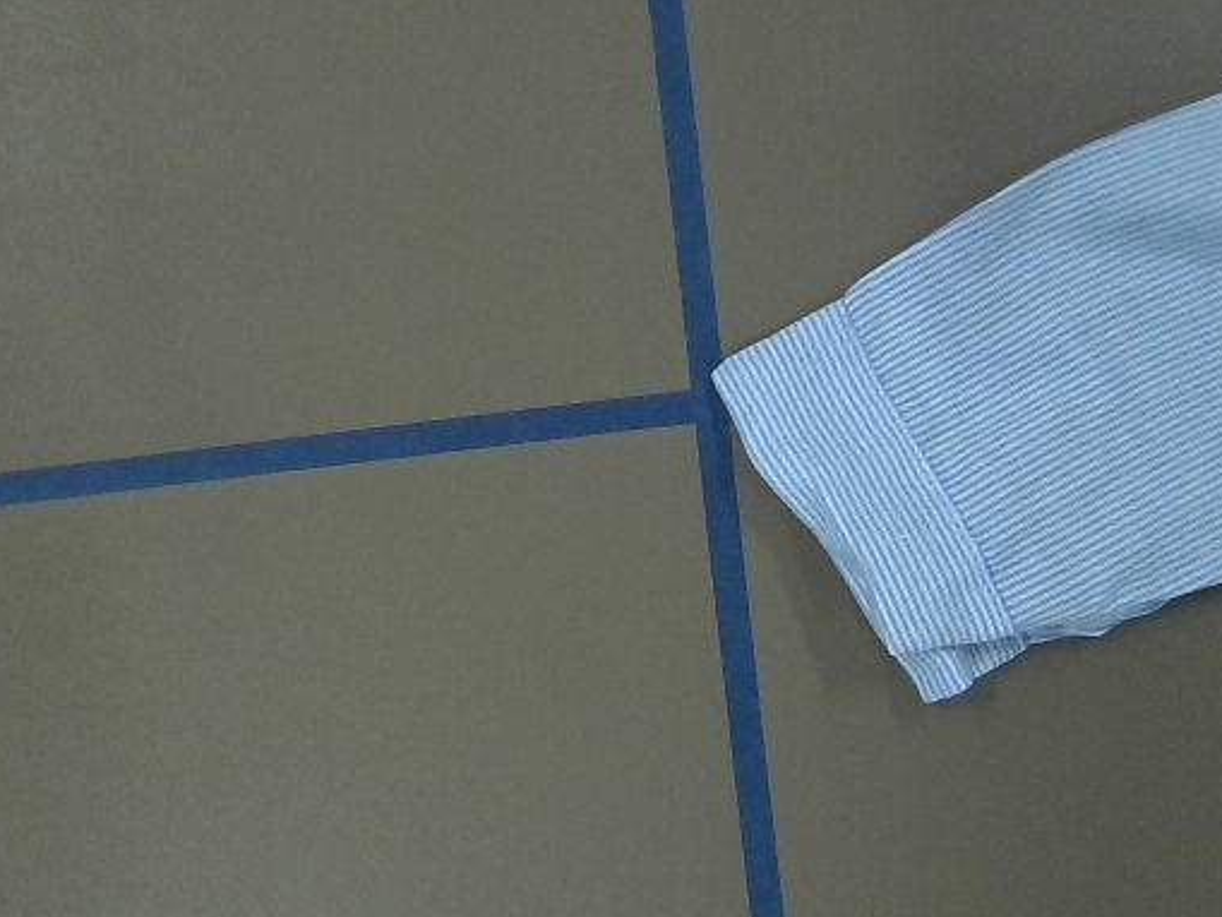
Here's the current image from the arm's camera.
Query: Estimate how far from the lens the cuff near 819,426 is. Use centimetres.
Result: 32.1 centimetres
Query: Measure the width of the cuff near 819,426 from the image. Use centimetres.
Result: 3.8 centimetres
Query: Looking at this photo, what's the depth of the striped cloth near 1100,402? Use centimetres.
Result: 32.0 centimetres
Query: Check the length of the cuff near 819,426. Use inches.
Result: 4.5 inches
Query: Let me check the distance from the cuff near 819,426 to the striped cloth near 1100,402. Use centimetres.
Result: 8.0 centimetres
